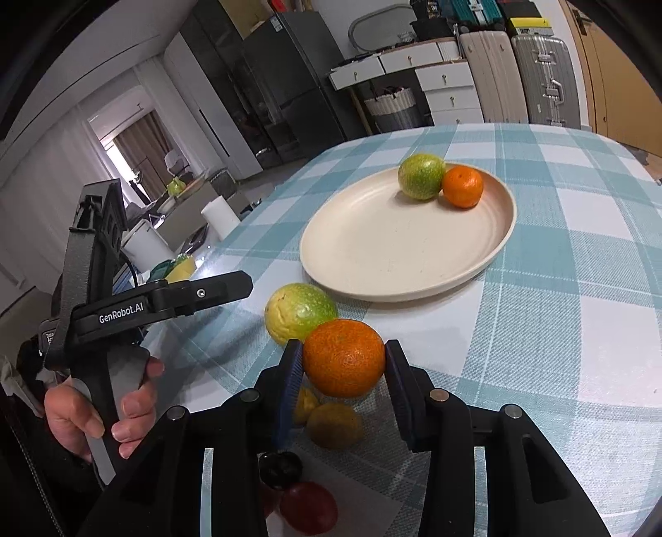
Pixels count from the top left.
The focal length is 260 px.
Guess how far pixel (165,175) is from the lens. 134.9in
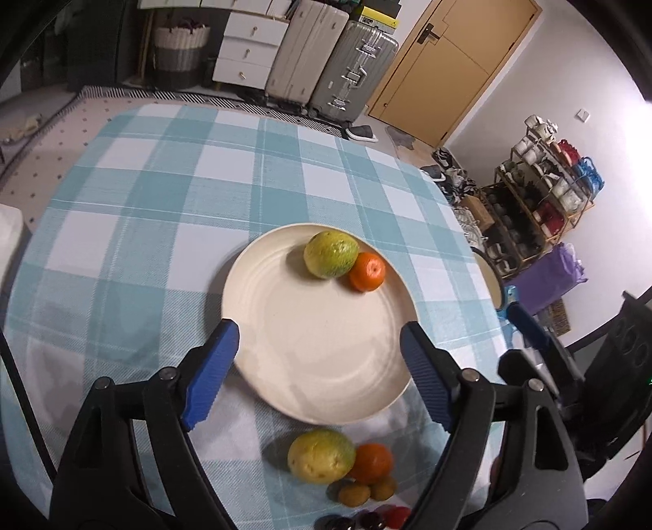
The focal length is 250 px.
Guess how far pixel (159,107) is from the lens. 12.5in
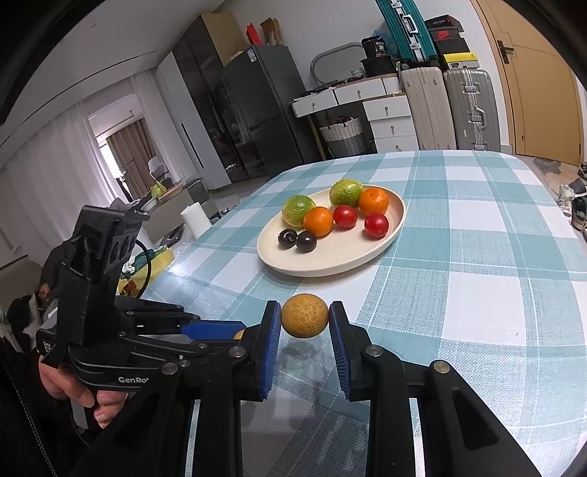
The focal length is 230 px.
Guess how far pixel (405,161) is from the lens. 17.2in
